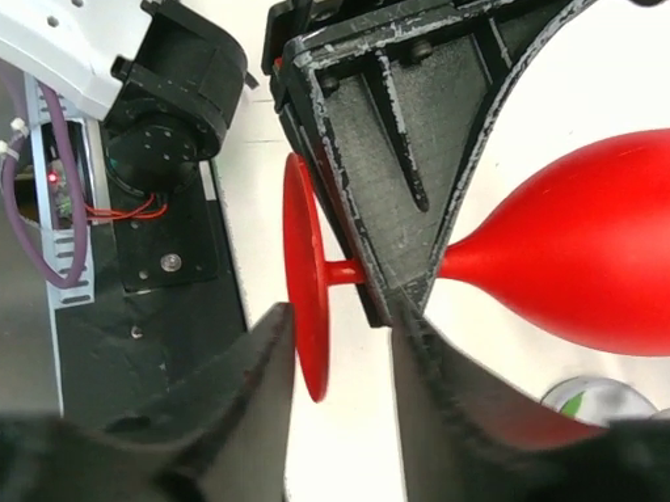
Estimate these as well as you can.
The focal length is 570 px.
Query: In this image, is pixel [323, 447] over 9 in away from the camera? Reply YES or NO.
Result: YES.
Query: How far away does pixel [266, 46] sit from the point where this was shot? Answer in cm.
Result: Maybe 17.6 cm.
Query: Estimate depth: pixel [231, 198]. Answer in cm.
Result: I'd estimate 46.0 cm.
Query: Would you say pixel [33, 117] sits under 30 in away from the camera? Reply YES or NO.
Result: YES.
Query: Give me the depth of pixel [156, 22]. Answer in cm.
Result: 33.4 cm or so.
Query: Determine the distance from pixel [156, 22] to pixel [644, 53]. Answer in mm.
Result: Looks like 622 mm.
